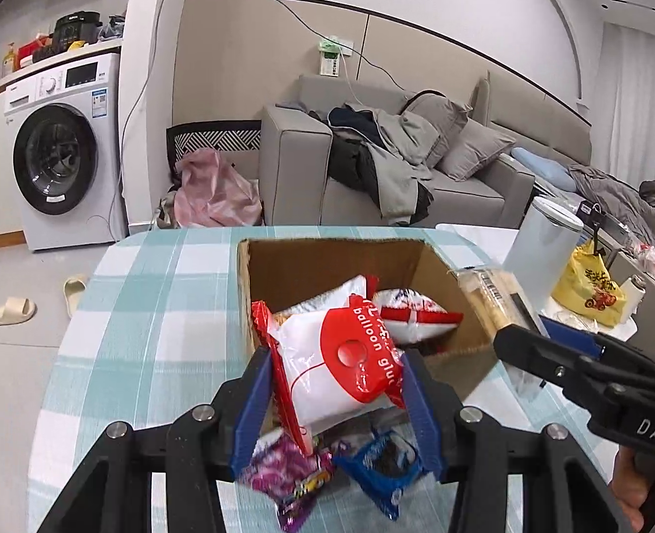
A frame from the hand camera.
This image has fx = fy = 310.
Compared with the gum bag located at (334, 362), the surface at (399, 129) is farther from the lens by 1.43 m.
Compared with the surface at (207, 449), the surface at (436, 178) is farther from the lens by 1.57 m.
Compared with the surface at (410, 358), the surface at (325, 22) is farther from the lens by 1.45 m.
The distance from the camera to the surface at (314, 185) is 1.34 m.
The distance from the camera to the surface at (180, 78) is 1.54 m.
